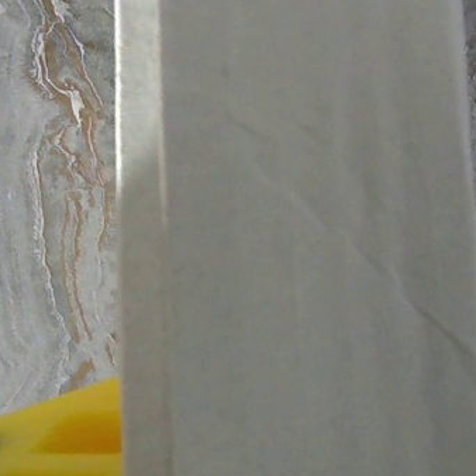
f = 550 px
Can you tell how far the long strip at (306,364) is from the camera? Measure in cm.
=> 5.2 cm
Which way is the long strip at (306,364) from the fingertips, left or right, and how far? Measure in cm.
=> left by 0.1 cm
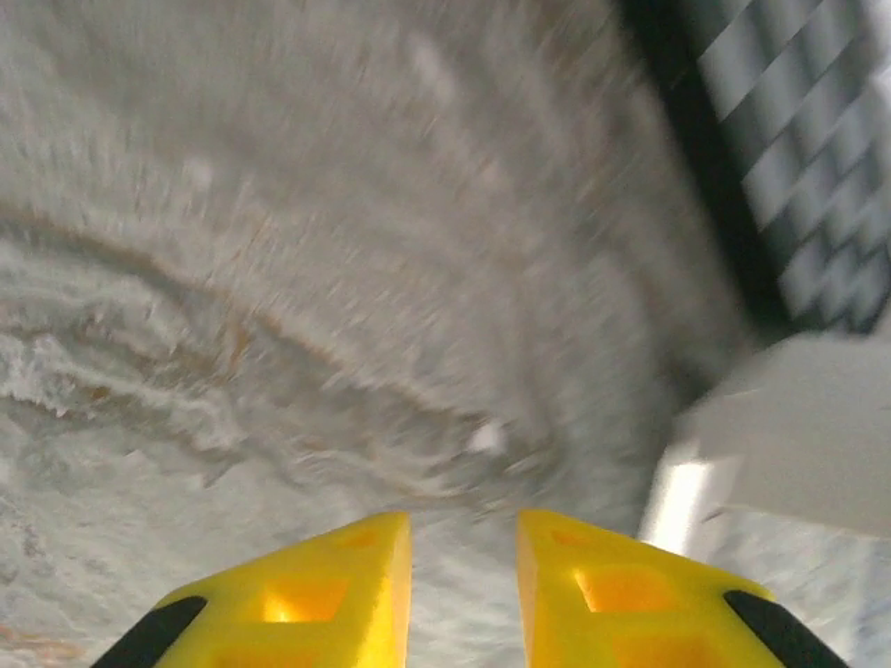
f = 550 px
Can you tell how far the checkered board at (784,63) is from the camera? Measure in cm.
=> 34.2 cm
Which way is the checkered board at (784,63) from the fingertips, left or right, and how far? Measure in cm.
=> right by 20.5 cm
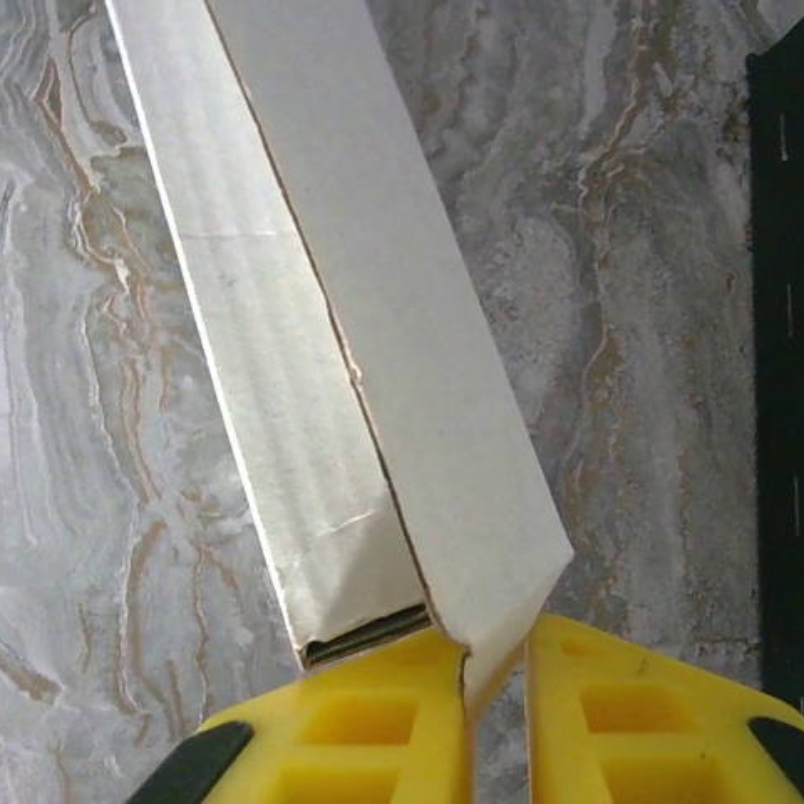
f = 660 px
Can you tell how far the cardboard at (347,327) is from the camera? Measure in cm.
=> 8.1 cm
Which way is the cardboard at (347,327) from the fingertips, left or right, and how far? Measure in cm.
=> left by 1.9 cm
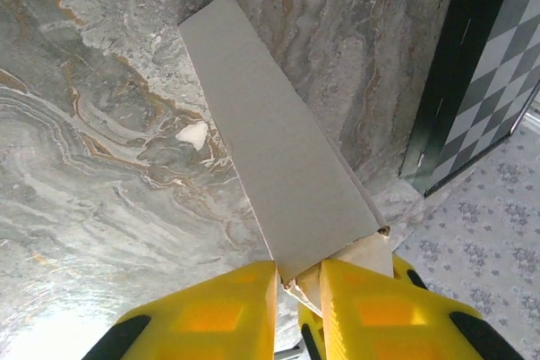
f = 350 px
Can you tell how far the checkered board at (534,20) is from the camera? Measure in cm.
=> 29.3 cm
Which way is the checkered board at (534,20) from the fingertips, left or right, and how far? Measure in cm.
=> right by 20.1 cm
